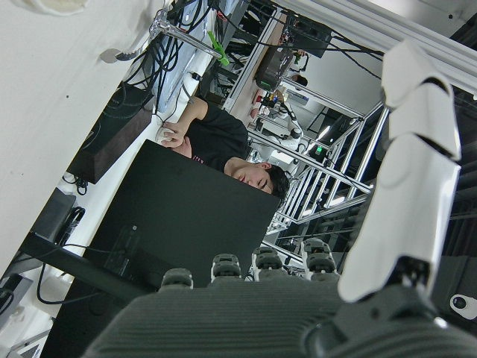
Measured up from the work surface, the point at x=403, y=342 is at twelve inches.
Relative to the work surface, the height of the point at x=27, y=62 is zero inches.
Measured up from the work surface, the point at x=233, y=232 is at eleven inches.
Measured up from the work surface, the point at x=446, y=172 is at twelve inches.
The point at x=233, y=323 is eleven inches above the work surface.
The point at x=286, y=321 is eleven inches above the work surface.
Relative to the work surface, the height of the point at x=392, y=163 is twelve inches.
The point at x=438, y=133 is twelve inches above the work surface.
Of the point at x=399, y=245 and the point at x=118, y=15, the point at x=118, y=15 is lower.
